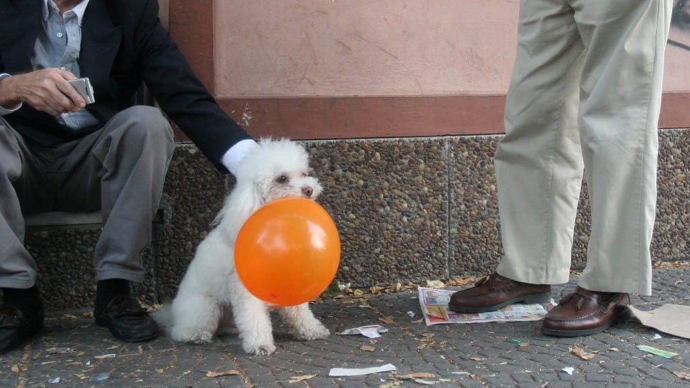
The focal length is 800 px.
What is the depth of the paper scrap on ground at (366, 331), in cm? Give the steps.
Edges: (340, 334), (387, 329)
Actual size ≈ 17.2 cm
Size in the image = √((387 − 340)² + (334 − 329)²) = 47 px
Distance from the camera = focal length × actual size ÷ size in the image = 800 × 17.2 ÷ 47 = 292.8 cm
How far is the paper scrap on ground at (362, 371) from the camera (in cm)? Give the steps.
Edges: (328, 373), (396, 368)
Actual size ≈ 21.1 cm
Size in the image = √((396 − 328)² + (373 − 368)²) = 68 px
Distance from the camera = focal length × actual size ÷ size in the image = 800 × 21.1 ÷ 68 = 248.2 cm
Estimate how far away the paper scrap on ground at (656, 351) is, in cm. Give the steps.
Edges: (637, 346), (674, 356)
Actual size ≈ 12.6 cm
Size in the image = √((674 − 637)² + (356 − 346)²) = 38 px
Distance from the camera = focal length × actual size ÷ size in the image = 800 × 12.6 ÷ 38 = 265.3 cm
